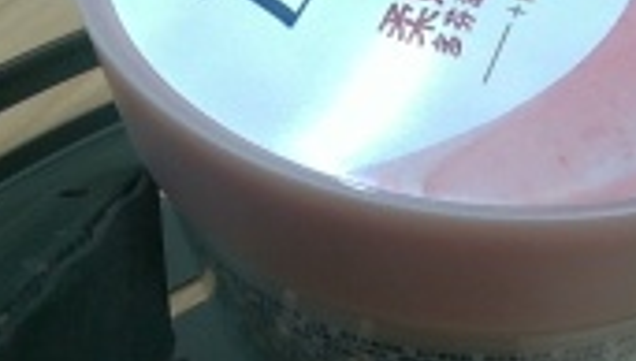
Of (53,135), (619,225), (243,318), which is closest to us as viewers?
(619,225)

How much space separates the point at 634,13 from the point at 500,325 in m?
0.030

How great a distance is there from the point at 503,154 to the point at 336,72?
16 mm

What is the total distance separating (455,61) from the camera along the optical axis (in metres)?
0.067

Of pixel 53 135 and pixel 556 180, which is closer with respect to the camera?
pixel 556 180

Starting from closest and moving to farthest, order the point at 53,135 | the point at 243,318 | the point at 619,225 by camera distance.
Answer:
the point at 619,225
the point at 243,318
the point at 53,135

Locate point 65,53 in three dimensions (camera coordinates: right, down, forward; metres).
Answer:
(-0.069, -0.035, 0.233)

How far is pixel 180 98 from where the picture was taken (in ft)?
0.222

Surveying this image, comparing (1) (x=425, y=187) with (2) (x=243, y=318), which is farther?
(2) (x=243, y=318)

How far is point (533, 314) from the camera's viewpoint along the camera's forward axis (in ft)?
0.218

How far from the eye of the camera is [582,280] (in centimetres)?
6.3

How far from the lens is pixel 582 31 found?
6.8 centimetres

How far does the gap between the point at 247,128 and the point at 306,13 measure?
0.014 m

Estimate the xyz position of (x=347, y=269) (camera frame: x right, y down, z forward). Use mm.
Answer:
(3, 7, 67)

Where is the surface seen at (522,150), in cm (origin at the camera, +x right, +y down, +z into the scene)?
(1.6, -0.2, 6.1)

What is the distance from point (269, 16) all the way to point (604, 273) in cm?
3.6

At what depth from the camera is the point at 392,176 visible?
60 millimetres

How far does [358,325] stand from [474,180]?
21 mm

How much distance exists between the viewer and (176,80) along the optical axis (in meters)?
0.069

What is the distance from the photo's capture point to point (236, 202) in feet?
0.227

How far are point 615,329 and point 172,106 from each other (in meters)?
0.043

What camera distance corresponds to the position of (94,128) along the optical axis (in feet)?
0.840

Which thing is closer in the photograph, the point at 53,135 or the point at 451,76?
the point at 451,76
